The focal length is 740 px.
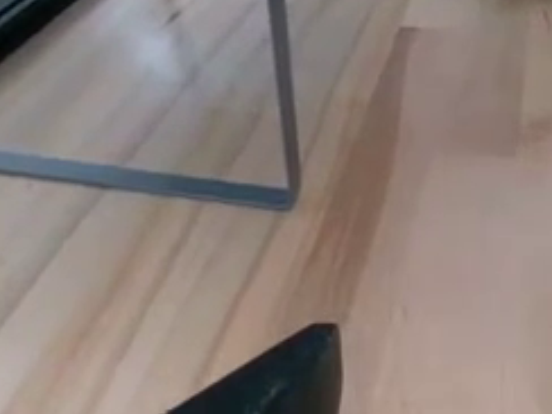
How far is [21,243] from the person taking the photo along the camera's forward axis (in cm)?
38.5

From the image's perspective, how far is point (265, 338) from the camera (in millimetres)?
317

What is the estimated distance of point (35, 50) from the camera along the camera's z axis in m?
0.54

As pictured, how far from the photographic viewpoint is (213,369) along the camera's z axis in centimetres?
30.7

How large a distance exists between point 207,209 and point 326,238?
66 millimetres

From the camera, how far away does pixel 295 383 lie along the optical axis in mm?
85

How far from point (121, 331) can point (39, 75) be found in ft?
0.80

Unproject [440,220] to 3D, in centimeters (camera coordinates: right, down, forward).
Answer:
(8.2, 0.7, 36.1)

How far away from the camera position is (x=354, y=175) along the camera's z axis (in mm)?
398

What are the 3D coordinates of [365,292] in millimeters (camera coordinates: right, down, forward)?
(41, 39, 330)

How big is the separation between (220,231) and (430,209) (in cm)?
10.5

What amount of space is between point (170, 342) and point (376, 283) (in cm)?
9.1

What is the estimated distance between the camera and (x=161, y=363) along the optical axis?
0.32 meters

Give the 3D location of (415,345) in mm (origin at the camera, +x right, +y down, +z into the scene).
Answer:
(58, 58, 302)

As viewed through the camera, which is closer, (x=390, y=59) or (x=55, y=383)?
(x=55, y=383)

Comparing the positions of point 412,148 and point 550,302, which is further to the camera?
point 412,148

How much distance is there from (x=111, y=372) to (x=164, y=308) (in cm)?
3.7

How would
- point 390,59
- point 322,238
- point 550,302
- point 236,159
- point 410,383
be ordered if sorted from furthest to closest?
point 390,59 > point 236,159 > point 322,238 > point 550,302 > point 410,383

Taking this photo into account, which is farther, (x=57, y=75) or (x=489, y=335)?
(x=57, y=75)

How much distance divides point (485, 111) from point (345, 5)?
178 millimetres

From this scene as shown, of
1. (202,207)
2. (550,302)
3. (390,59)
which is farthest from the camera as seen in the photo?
(390,59)

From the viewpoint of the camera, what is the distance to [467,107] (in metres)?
0.44

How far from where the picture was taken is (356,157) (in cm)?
41.1
